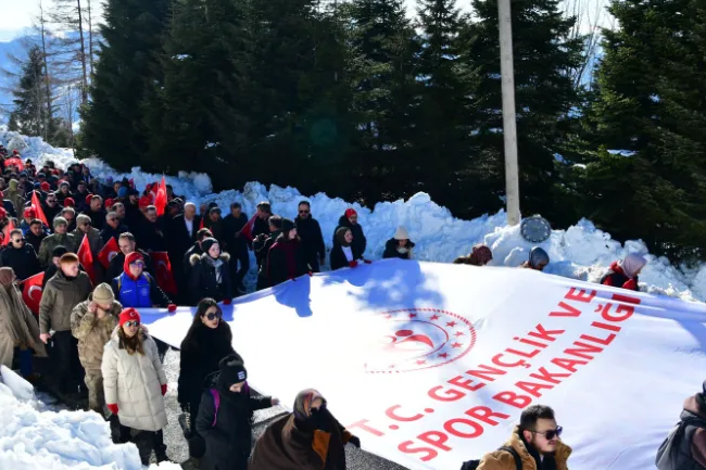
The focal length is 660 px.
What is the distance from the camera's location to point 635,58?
13.3 m

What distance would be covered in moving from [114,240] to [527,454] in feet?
25.9

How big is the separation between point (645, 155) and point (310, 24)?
9359 millimetres

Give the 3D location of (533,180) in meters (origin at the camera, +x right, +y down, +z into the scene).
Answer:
(4.57, -1.37, 16.70)

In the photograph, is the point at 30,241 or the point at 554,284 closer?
the point at 554,284

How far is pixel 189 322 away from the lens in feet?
26.3

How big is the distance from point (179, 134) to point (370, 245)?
904cm

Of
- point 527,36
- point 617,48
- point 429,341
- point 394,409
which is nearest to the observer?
point 394,409

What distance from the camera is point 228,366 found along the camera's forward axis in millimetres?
5531

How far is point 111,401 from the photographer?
6.53m

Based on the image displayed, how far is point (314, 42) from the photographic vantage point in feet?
58.7

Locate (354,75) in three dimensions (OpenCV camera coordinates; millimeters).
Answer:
(42, -4212, 17454)

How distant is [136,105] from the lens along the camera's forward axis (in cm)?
2468

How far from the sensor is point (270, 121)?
60.1 feet

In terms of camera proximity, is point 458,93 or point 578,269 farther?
point 458,93

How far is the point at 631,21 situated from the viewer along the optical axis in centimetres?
1366

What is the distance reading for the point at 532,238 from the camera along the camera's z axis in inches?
482

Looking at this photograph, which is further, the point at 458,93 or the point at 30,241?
the point at 458,93

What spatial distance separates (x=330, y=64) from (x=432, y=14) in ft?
9.90

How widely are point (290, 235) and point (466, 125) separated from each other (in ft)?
27.4

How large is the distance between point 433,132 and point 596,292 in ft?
33.0

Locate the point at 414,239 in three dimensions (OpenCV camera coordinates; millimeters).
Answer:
(1379, 99, 14848)

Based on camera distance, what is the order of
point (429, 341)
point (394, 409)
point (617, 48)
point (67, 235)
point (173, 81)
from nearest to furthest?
point (394, 409) → point (429, 341) → point (67, 235) → point (617, 48) → point (173, 81)
